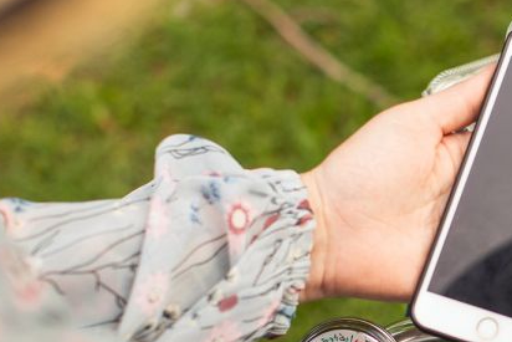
**How far away from the viewer does the surface at (155, 217) sit, in m? A rough figure will do. Leave out the unit.**
0.86

**Looking at this photo, what's the depth of the blouse sleeve at (175, 256), in m? A rough figure will do. Leave out the unit.**
0.86

**From where this photo was taken, how far away is the surface at (393, 193), in m? A rough figure will do. Leave out the unit.**
0.97

